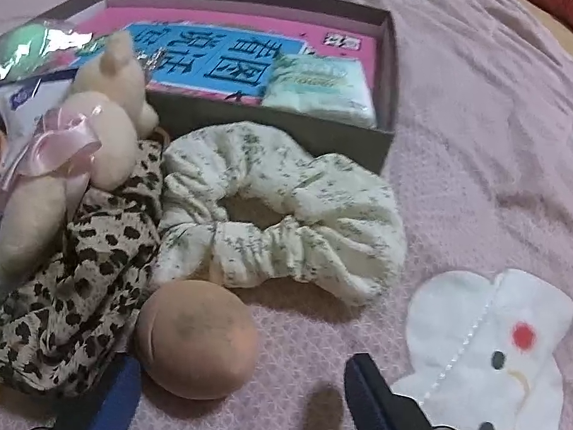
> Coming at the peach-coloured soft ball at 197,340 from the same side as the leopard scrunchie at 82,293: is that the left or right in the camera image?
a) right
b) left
b
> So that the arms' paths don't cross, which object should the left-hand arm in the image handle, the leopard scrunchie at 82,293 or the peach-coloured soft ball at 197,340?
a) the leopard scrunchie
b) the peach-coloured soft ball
a
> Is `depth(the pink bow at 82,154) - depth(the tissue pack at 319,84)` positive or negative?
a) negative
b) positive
a
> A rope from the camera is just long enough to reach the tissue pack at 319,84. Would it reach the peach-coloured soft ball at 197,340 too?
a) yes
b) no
a
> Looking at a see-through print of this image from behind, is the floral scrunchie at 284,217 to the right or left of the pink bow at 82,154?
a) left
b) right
a
